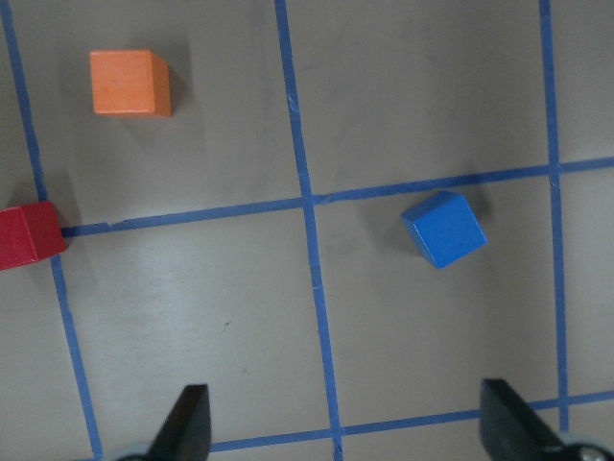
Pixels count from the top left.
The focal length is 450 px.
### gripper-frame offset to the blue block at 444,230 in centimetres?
right: 10 centimeters, up: 3 centimeters and forward: 23 centimeters

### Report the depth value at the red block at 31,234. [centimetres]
38 centimeters

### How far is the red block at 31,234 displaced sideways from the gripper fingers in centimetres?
left: 25 centimeters

